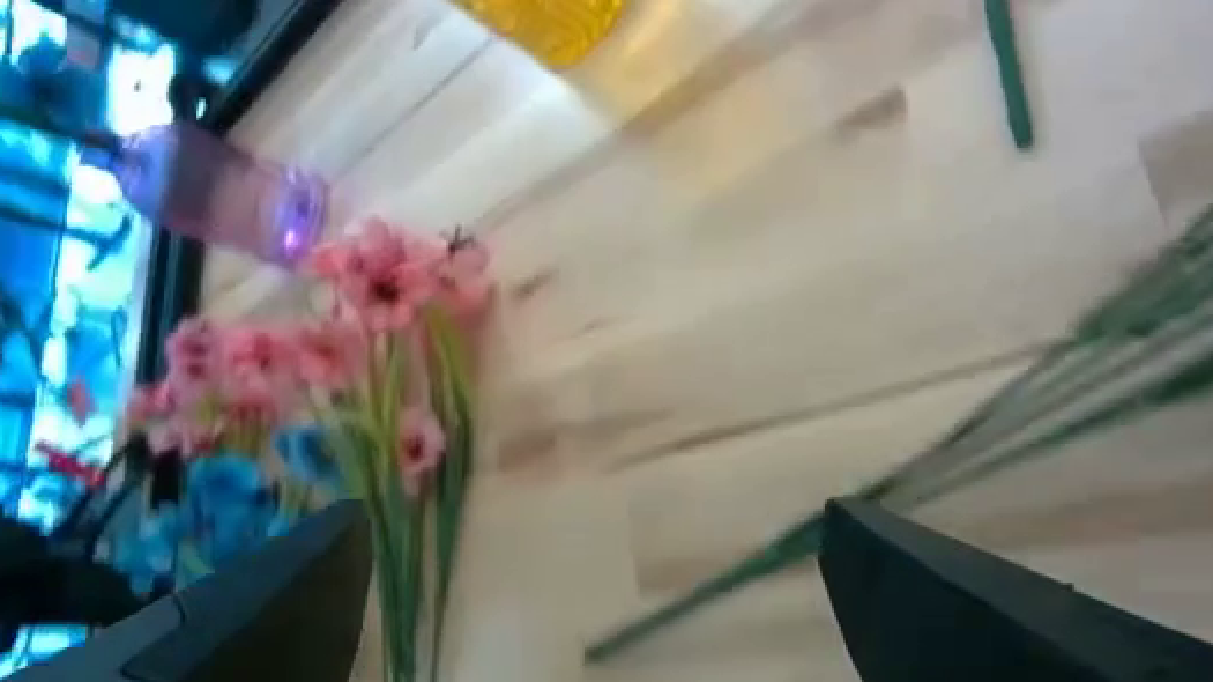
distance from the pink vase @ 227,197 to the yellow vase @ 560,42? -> 9.0 inches
